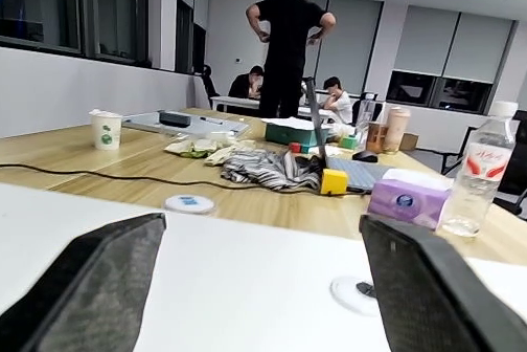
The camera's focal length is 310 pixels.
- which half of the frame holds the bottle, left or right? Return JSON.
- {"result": "right"}
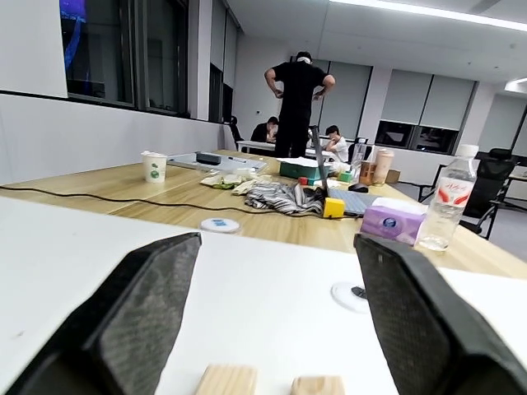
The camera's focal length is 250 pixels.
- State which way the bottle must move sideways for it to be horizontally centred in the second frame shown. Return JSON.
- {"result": "left"}
